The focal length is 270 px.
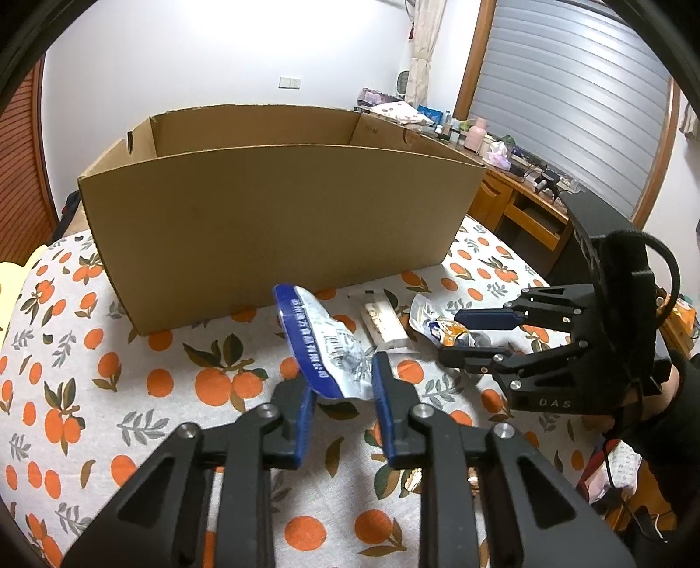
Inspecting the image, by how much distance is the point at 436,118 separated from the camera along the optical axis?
1.612 m

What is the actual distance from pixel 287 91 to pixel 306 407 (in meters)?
2.188

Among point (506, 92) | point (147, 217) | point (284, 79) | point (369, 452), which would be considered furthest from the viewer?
point (284, 79)

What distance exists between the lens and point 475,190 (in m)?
0.225

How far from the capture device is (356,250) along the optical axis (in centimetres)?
20.6

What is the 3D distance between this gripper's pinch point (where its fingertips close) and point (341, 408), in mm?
45

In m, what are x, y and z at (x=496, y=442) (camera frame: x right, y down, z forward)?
(0.043, 0.045, 0.061)

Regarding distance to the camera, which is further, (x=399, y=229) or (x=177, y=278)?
(x=399, y=229)

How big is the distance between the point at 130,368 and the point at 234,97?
2022mm

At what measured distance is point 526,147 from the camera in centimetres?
128.3

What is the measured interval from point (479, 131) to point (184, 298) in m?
1.827

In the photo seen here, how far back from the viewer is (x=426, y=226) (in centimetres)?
23.0

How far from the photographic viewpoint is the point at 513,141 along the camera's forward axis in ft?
4.053

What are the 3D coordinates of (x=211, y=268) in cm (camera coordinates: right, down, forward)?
(-8.4, -1.3, 15.0)

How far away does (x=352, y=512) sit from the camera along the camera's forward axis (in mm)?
107

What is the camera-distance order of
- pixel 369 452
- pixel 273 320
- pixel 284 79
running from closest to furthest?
pixel 369 452
pixel 273 320
pixel 284 79

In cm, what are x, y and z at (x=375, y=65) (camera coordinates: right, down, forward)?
(23.3, -192.7, 169.7)

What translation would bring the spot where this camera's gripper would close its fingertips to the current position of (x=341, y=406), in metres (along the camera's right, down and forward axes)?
(-0.004, 0.037, 0.024)

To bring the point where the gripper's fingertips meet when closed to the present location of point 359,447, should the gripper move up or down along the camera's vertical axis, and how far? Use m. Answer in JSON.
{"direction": "down", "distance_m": 0.057}

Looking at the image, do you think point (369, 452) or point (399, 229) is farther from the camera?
point (399, 229)

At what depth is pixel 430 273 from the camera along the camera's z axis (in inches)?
10.92

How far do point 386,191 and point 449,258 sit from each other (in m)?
0.169

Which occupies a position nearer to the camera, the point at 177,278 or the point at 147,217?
the point at 147,217

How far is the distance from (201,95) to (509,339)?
208.6 cm

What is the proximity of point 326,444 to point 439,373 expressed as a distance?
9.8cm

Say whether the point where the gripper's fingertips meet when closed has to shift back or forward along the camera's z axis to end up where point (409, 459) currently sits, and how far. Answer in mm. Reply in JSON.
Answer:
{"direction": "back", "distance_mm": 65}

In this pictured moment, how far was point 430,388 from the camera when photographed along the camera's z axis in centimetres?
17.6
